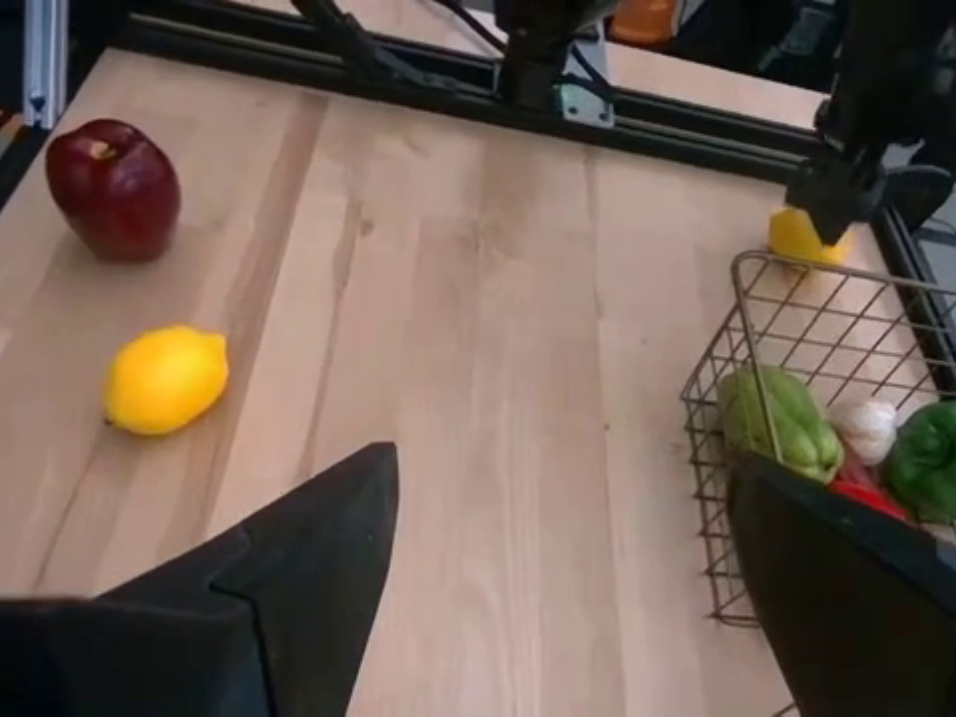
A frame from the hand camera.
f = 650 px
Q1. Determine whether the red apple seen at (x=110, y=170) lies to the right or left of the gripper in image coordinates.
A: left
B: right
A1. A

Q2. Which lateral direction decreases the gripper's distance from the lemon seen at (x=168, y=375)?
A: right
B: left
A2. B

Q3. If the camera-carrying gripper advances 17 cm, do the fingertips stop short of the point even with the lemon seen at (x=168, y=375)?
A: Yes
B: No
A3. A

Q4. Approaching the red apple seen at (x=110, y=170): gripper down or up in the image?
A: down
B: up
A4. B

